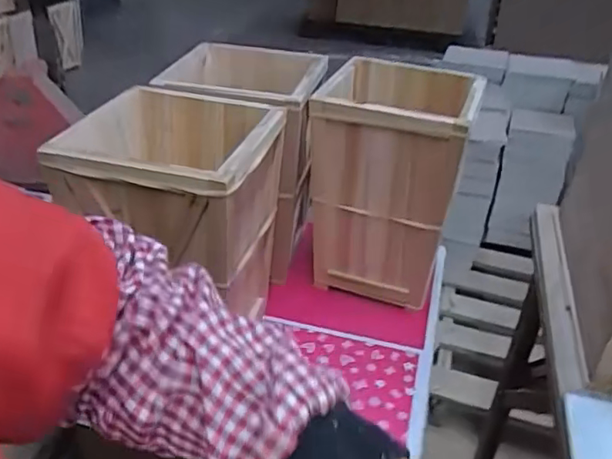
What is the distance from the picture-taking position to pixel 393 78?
1.028 m

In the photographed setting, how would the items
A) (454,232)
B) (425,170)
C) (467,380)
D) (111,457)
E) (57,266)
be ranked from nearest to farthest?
(57,266) < (425,170) < (111,457) < (467,380) < (454,232)

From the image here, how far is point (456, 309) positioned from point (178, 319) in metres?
1.356

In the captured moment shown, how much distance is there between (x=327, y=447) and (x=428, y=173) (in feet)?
2.277

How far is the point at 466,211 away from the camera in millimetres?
1617

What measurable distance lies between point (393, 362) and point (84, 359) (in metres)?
0.719

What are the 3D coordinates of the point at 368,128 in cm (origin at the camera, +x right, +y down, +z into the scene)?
(9.5, -15.3, 86.9)

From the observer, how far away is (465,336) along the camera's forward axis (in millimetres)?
1545

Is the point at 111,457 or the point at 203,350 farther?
the point at 111,457

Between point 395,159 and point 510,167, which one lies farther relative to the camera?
point 510,167

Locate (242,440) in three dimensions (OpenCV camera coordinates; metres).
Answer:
(-0.033, 0.109, 0.297)

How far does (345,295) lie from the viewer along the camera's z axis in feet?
3.559

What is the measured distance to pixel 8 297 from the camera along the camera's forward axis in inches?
9.17

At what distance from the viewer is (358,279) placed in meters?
1.062

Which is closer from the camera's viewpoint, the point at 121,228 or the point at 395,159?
the point at 121,228

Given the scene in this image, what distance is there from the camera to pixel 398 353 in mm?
963

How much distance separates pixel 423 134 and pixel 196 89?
1.133 feet

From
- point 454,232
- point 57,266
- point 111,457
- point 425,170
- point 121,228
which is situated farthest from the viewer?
point 454,232

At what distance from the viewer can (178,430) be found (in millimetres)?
316

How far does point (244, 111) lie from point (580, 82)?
120.9 centimetres

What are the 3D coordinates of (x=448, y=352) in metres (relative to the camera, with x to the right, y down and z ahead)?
(0.361, 0.312, 1.456)

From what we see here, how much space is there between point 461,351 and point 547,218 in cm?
75.8

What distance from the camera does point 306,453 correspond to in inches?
10.96
